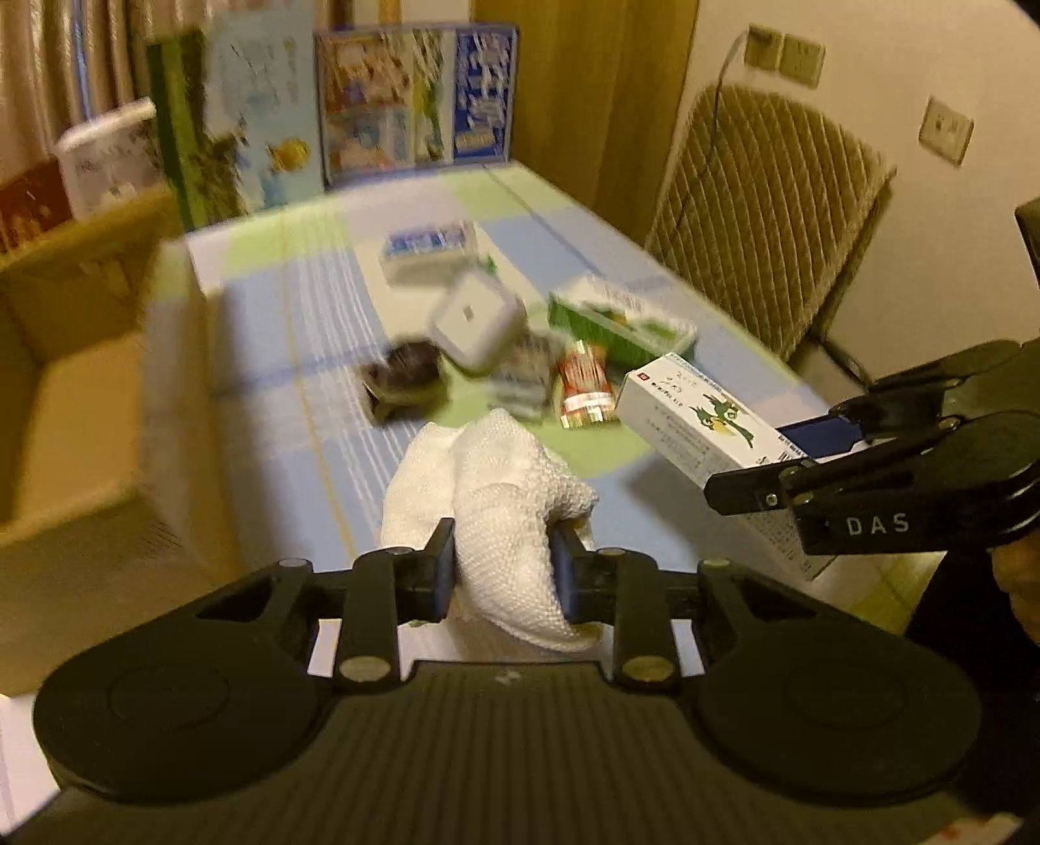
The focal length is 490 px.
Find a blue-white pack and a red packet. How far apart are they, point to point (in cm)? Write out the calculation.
Blue-white pack: pixel (429, 251), depth: about 40.8 cm
Red packet: pixel (585, 387), depth: about 33.9 cm
Difference in the image plane: about 17.5 cm
Depth difference = 40.8 - 33.9 = 6.9 cm
Total distance = sqrt(difference in the image plane^2 + depth difference^2) = sqrt(17.5^2 + 6.9^2) = 18.8 cm
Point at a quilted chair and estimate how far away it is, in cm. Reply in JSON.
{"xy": [767, 215], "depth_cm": 73.0}
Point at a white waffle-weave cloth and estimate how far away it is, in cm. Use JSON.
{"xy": [501, 494], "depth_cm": 14.7}
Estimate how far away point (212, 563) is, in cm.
17.4
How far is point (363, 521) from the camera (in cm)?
26.8
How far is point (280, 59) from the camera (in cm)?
40.4
